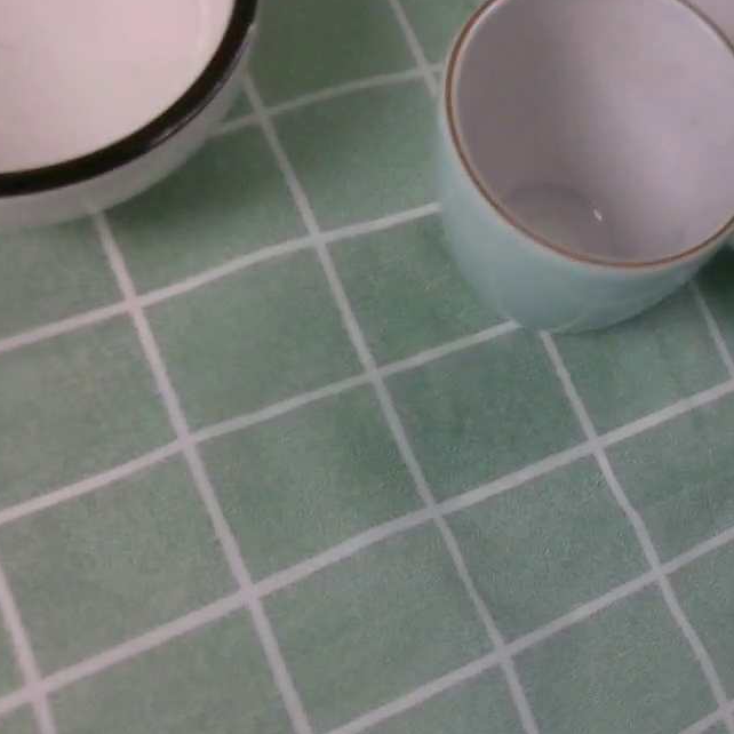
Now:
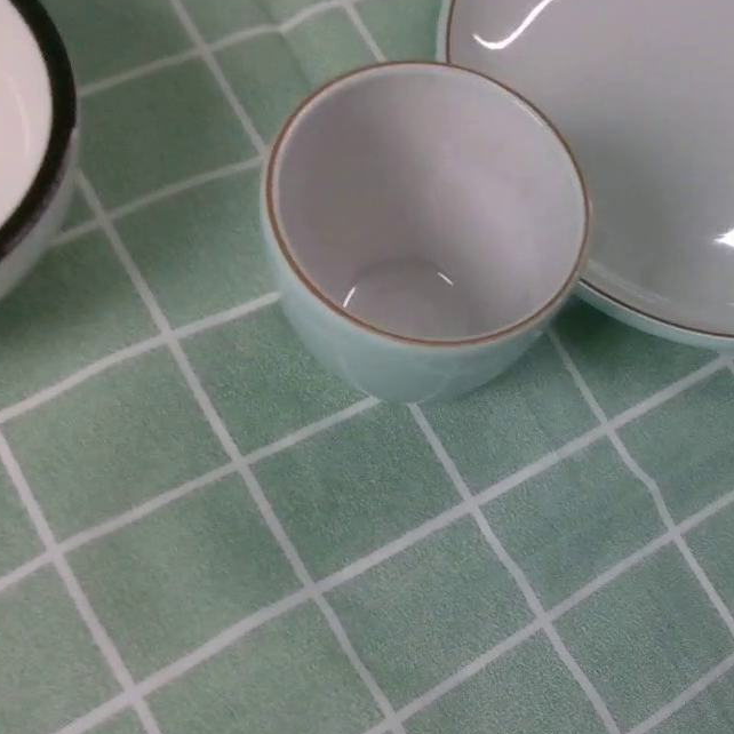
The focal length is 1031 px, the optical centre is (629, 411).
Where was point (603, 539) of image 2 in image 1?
[725, 495]
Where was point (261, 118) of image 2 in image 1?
[422, 30]
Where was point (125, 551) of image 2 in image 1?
[254, 449]
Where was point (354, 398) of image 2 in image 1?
[491, 322]
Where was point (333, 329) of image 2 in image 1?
[493, 238]
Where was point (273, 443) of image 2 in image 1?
[408, 358]
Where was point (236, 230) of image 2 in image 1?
[387, 140]
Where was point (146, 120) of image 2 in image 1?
[309, 19]
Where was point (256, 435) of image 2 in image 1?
[392, 348]
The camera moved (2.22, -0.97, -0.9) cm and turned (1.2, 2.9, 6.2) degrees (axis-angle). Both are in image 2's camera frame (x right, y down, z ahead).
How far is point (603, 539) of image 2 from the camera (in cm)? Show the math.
Same point in image 1: (725, 495)
Lens distortion: small
Without the rotation = (725, 495) rotated by (-1.2, -2.9, -6.2) degrees = (682, 508)
Shift in x = 682 - 603 = 79 px
Pixels from centre = 682 - 629 = 53 px
Depth = (focal length * move right - pixels from centre * move ahead) / shift = (1031 * 2.22 - 53 * (-0.9)) / 79 = (2288.82 - (-47.7)) / 79 = 2336.52 / 79 = 29.6 cm
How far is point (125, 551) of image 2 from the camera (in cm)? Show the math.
Same point in image 1: (254, 449)
Lens distortion: small
Without the rotation = (254, 449) rotated by (-1.2, -2.9, -6.2) degrees = (201, 516)
Shift in x = 201 - 125 = 76 px
Pixels from centre = 201 - 629 = -428 px
Depth = (focal length * move right - pixels from centre * move ahead) / shift = (1031 * 2.22 - (-428) * (-0.9)) / 76 = (2288.82 - 385.2) / 76 = 1903.62 / 76 = 25.0 cm
